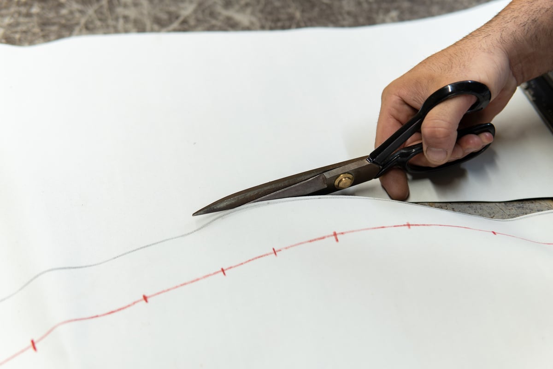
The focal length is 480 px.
[request] the depth at the scissors, in cm? Answer in JSON.
[reply] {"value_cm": 37.0}
[request] Report the depth value at the scissor blade @ column 297, row 184. [cm] Answer in JSON.
[reply] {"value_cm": 35.7}
[request] please estimate depth for the black scissor handle @ column 418, row 149
[cm] Answer in JSON.
[reply] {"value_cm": 37.4}
[request] Which is at a greater distance from the camera, the spot at column 321, row 254 or the spot at column 249, row 153? Answer in JSON.
[reply] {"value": "spot at column 249, row 153"}
